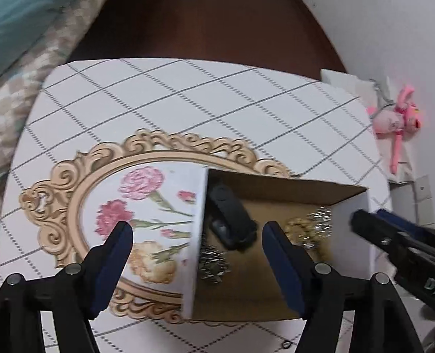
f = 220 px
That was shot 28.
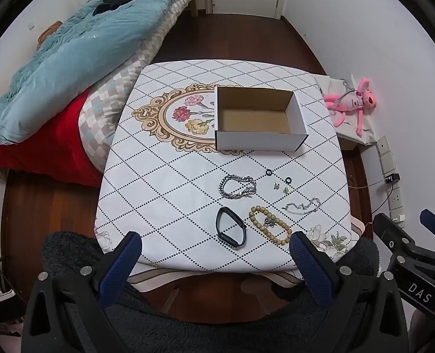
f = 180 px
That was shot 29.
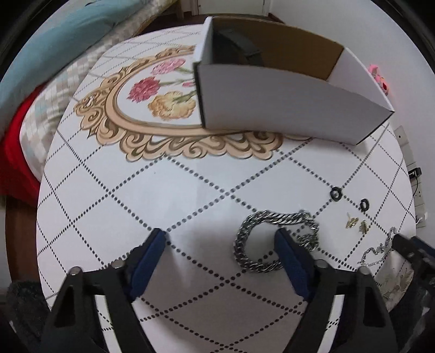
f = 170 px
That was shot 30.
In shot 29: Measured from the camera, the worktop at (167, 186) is 34 centimetres away.
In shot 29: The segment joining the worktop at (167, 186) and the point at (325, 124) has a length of 42 centimetres.
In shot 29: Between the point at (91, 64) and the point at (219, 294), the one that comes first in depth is the point at (91, 64).
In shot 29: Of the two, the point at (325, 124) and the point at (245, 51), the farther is the point at (245, 51).
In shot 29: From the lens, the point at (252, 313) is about 59 centimetres away.
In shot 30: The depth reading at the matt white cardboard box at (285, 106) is 11 centimetres.
